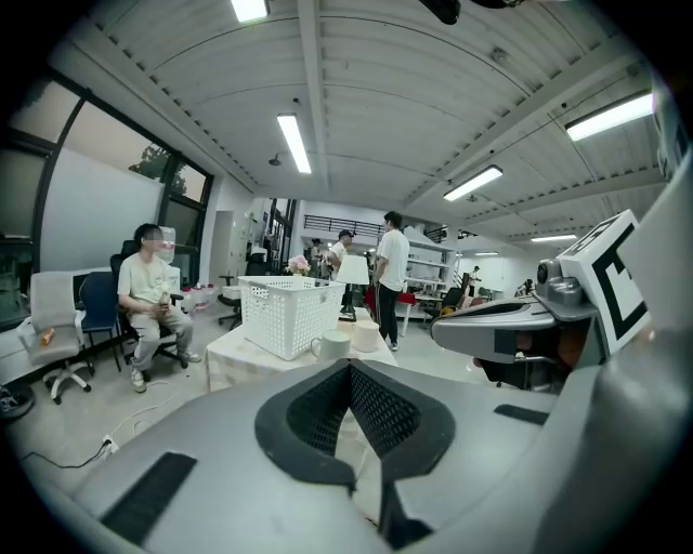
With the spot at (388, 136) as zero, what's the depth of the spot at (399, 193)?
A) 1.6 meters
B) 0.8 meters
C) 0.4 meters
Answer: A
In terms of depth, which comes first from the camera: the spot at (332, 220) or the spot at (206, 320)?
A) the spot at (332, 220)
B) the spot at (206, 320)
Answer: B
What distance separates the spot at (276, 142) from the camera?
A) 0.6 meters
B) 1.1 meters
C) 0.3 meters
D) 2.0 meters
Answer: D
